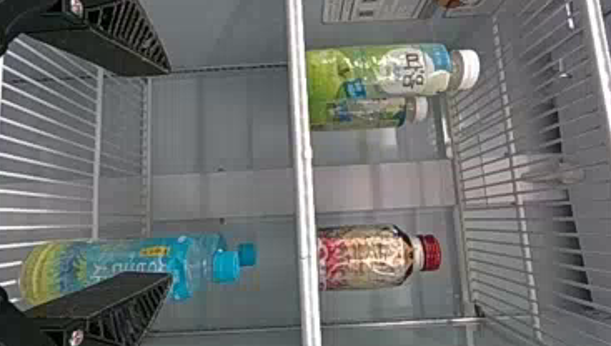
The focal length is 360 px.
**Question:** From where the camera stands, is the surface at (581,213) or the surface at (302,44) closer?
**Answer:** surface at (302,44)

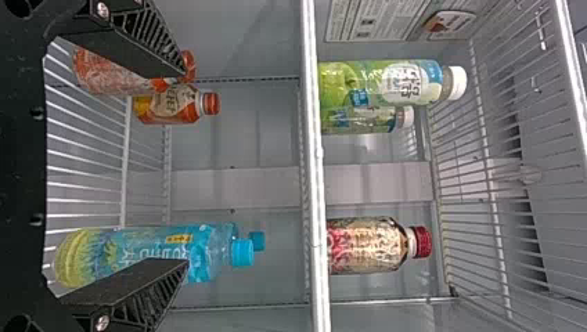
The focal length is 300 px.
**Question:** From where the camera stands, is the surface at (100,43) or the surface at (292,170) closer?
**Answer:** surface at (100,43)

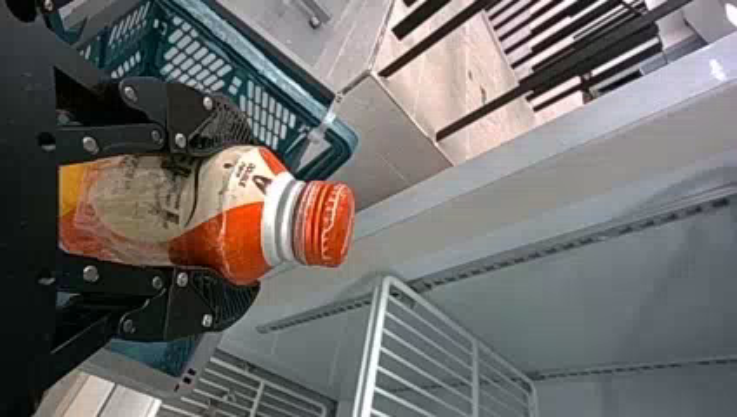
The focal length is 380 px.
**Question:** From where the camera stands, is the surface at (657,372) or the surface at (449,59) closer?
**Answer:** surface at (657,372)

